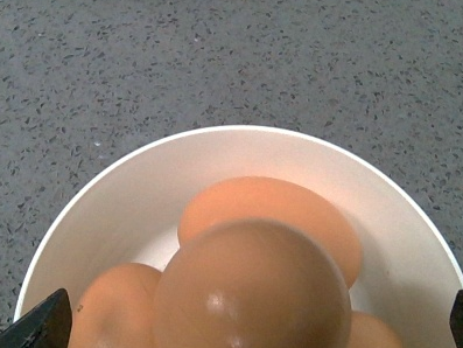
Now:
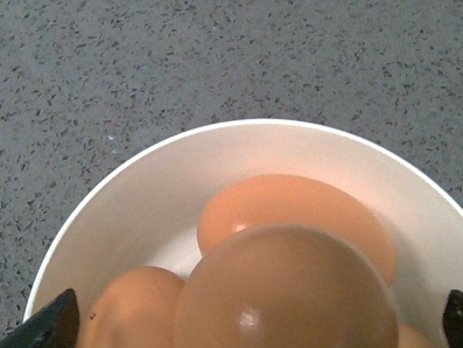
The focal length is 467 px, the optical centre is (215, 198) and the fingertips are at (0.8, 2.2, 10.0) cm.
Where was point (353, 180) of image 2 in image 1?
[323, 181]
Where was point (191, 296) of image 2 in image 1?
[167, 285]
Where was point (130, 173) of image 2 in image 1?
[114, 176]
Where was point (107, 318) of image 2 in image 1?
[94, 310]
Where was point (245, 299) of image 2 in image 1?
[215, 284]
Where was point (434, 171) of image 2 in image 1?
[402, 173]
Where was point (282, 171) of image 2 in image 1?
[258, 173]
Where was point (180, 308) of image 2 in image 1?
[157, 297]
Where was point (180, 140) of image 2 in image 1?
[162, 145]
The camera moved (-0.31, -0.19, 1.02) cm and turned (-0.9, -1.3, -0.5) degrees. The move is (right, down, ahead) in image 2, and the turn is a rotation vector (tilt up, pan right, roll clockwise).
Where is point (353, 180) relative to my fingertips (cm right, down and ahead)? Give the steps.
In image 1: (323, 181)
Lens distortion: small
With the camera's turn undone = (323, 181) rotated by (0.9, 1.3, 0.5) degrees = (334, 175)
Shift in x = 334 - 353 = -19 px
Pixels from centre = 334 - 215 = 119 px
Depth = (focal length × move right - pixels from centre × move ahead) / shift = (467 × (-0.31) - 119 × 1.02) / (-19) = (-144.77 - 121.38) / (-19) = -266.15 / (-19) = 14.0 cm
Right of the camera = (x - centre x) × depth / focal length = (353 - 215) × 14.0 / 467 = 4.1 cm
Down from the camera = (y - centre y) × depth / focal length = (180 - 198) × 14.0 / 467 = -0.5 cm
Offset = (right, down, depth) - fingertips = (4.1, -0.5, 14.0) - (0.8, 2.2, 10.0) = (3.3, -2.7, 4.0) cm
Would closing now pinch that exact spot? no
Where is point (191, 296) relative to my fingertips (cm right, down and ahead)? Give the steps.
In image 1: (167, 285)
Lens distortion: small
With the camera's turn undone = (167, 285) rotated by (0.9, 1.3, 0.5) degrees = (177, 277)
Shift in y = 277 - 296 = -19 px
Pixels from centre = 277 - 198 = 79 px
Depth = (focal length × move down - pixels from centre × move ahead) / shift = (467 × (-0.19) - 79 × 1.02) / (-19) = (-88.73 - 80.58) / (-19) = -169.31 / (-19) = 8.9 cm
Right of the camera = (x - centre x) × depth / focal length = (191 - 215) × 8.9 / 467 = -0.5 cm
Down from the camera = (y - centre y) × depth / focal length = (296 - 198) × 8.9 / 467 = 1.9 cm
Offset = (right, down, depth) - fingertips = (-0.5, 1.9, 8.9) - (0.8, 2.2, 10.0) = (-1.3, -0.3, -1.1) cm
Would closing now pinch that exact spot? yes
